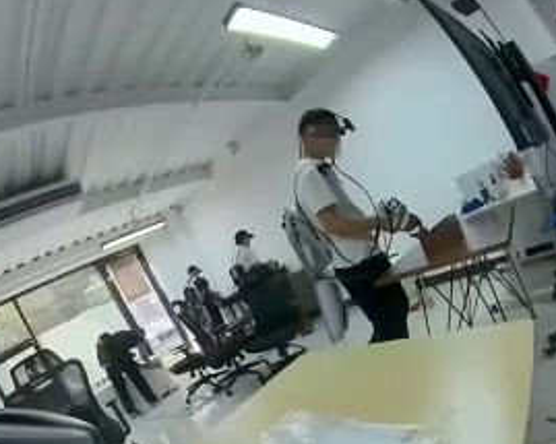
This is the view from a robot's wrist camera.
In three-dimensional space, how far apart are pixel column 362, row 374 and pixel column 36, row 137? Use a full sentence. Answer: Measured in 3D, the distance from pixel column 362, row 374 to pixel column 36, row 137 is 3.00 m.
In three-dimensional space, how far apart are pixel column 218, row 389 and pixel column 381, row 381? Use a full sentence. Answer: Measured in 3D, the distance from pixel column 218, row 389 to pixel column 381, row 381 is 3.06 m.
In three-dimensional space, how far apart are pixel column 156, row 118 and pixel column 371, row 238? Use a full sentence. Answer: Measured in 3D, the distance from pixel column 156, row 118 to pixel column 371, row 238 is 2.70 m.
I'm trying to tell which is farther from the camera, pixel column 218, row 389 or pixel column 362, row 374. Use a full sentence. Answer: When pixel column 218, row 389 and pixel column 362, row 374 are compared by camera distance, the farther is pixel column 218, row 389.
